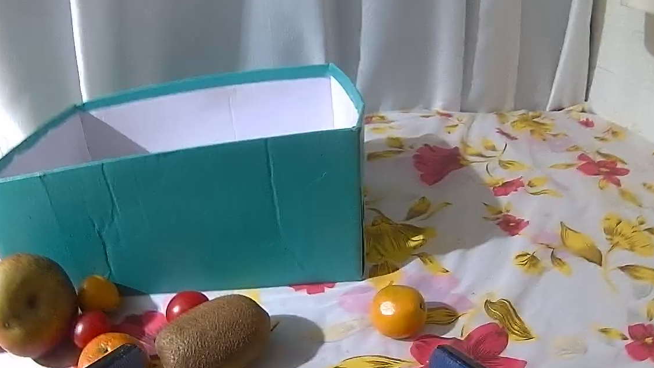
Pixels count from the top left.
The floral cloth at (563, 246) and the box at (228, 180) are 26.5cm apart.
To fit around the small orange fruit at (397, 309), the fingers should spread 3.3cm.
The camera depth at the floral cloth is 30.1cm.
